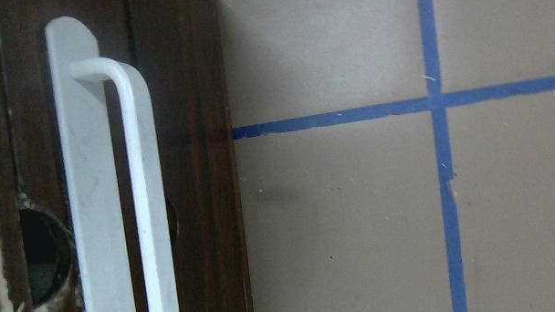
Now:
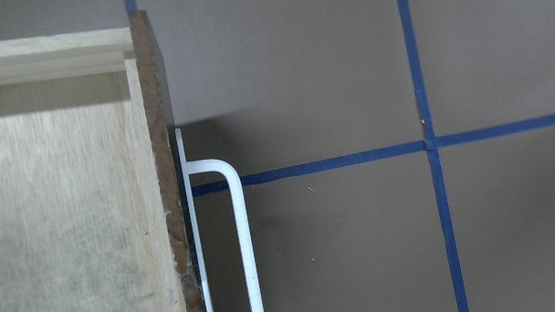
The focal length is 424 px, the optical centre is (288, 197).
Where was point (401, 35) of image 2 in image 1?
out of view
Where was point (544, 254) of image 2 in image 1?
out of view
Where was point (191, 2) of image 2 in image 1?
out of view
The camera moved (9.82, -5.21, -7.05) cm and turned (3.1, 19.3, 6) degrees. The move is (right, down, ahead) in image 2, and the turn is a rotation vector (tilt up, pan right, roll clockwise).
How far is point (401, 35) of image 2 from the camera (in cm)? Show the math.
Same point in image 1: out of view, so can't triangulate
Depth by eye ≈ 38.0 cm
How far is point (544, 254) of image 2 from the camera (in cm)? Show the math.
Same point in image 1: out of view, so can't triangulate
Depth by eye ≈ 39.2 cm
